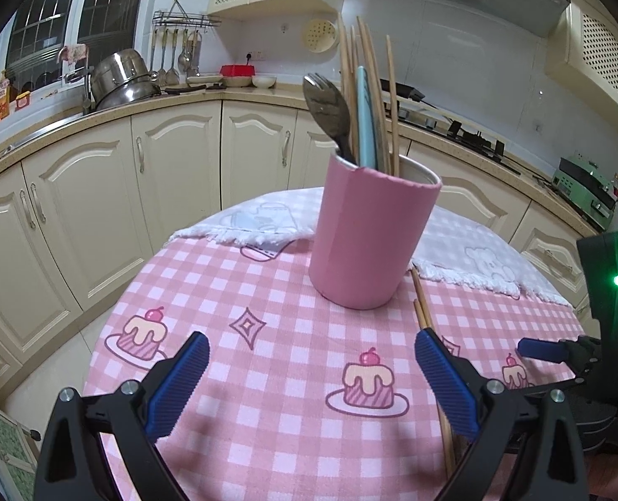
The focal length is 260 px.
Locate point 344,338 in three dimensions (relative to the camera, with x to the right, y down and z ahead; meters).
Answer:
(0.025, 0.063, 0.176)

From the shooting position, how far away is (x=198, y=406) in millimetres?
119

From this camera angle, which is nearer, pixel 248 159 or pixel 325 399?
pixel 325 399

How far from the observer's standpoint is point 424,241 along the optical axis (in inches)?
11.58

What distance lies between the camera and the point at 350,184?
0.149 m

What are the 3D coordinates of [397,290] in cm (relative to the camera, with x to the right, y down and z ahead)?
(8.1, 3.6, 22.3)

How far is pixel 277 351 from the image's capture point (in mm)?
160

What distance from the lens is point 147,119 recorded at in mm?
706

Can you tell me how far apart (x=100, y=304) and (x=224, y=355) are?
3.534 ft

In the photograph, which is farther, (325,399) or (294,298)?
(294,298)

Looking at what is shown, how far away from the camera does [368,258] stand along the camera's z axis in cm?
17.0

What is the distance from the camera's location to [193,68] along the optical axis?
117.5 centimetres

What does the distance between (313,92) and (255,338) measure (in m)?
0.166

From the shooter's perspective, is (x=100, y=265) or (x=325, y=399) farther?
(x=100, y=265)

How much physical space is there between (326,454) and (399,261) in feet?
0.445

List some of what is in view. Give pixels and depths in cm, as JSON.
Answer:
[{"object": "pale blue utensil", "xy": [367, 119], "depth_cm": 17.8}, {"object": "metal spoon", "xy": [326, 111], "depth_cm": 14.4}, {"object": "pink checked tablecloth", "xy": [267, 432], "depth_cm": 11.5}]

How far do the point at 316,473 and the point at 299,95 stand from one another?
3.776 feet

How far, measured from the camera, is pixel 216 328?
0.543ft
